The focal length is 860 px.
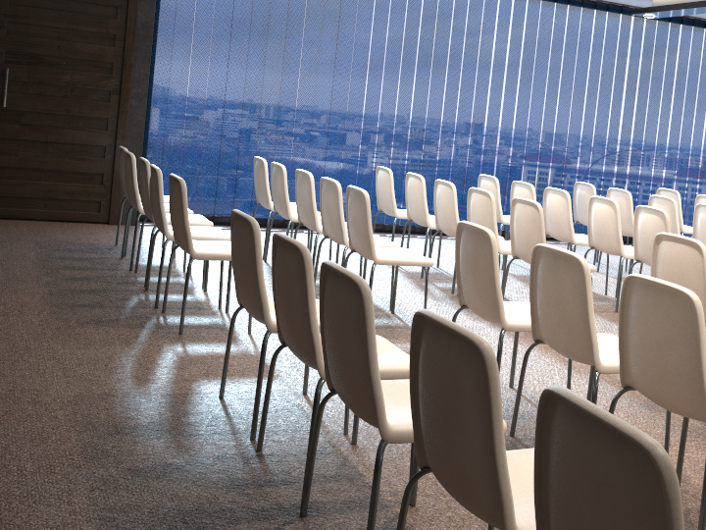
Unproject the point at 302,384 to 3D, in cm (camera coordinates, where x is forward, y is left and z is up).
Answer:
(439, 25, -58)

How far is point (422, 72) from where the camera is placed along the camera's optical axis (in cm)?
1000

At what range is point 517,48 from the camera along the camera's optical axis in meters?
10.4

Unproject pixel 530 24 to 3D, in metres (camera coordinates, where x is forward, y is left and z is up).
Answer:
(10.42, -2.22, 2.99)

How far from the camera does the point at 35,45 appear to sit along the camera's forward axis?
26.9ft

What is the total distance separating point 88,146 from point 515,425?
239 inches

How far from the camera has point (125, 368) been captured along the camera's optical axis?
171 inches

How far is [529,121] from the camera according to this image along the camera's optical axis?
10671 millimetres

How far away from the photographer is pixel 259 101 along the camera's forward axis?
9.37m

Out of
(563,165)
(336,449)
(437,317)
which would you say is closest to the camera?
(437,317)

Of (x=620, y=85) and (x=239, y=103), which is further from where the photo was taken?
(x=620, y=85)

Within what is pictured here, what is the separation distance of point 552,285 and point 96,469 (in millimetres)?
1894

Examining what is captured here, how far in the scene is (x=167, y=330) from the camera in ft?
16.8

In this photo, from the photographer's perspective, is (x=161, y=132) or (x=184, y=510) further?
(x=161, y=132)

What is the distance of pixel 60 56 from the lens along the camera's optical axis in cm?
831

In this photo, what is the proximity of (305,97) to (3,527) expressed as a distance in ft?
24.0

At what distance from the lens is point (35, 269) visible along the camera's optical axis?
6377 mm

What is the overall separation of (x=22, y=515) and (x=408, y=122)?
7.86 meters

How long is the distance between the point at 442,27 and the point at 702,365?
7785 mm

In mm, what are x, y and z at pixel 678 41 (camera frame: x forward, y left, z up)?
(11344, -4411, 3012)

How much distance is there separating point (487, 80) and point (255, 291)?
24.5 ft

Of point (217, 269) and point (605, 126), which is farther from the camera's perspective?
point (605, 126)

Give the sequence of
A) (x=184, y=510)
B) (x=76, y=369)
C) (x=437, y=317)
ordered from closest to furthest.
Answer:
(x=437, y=317), (x=184, y=510), (x=76, y=369)
